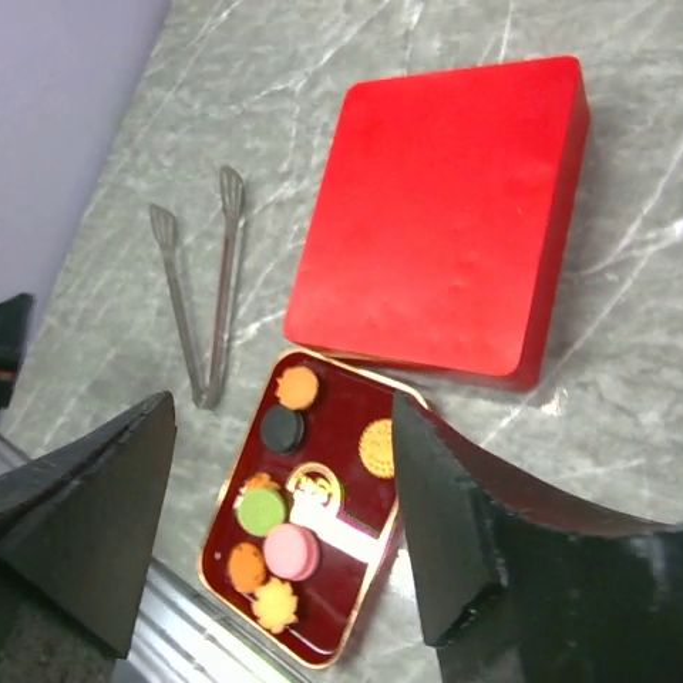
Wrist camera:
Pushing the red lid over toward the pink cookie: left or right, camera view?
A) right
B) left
B
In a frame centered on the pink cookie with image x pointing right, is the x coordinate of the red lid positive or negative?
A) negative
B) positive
B
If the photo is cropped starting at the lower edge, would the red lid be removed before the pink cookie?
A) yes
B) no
B
